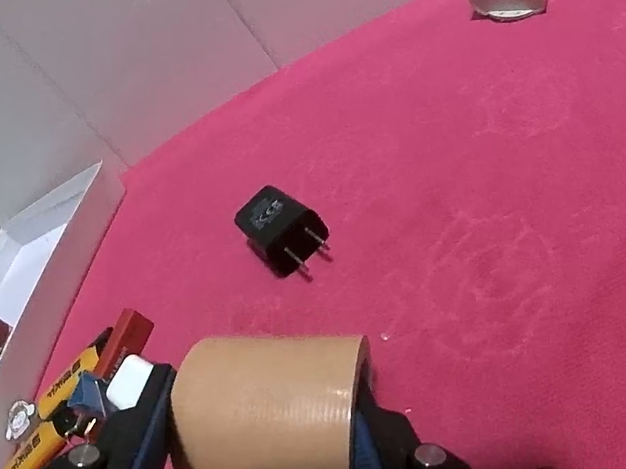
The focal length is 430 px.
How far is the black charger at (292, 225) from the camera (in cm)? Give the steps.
Real span ~ 3.1 cm
Edges: (260, 257), (310, 209)
Apparent span = sqrt((310 - 260)**2 + (257 - 209)**2) = 69 px
Distance from the camera = focal length * real span / apparent span = 430 * 3.1 / 69 = 19.3 cm
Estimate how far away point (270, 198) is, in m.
0.208
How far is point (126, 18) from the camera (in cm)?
32.8
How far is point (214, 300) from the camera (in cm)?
22.1
